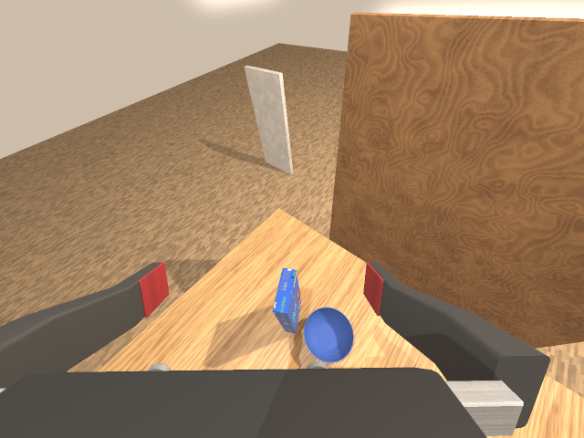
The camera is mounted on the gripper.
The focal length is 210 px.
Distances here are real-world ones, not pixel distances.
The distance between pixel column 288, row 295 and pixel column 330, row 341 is 17.3 cm.
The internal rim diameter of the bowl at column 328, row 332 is 8.6 cm.
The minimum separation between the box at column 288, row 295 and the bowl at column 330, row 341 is 1.6 cm.
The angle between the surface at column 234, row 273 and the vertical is 90°.
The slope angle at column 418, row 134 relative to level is 90°.
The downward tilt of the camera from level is 52°.
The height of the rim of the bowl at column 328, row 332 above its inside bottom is 3.2 cm.
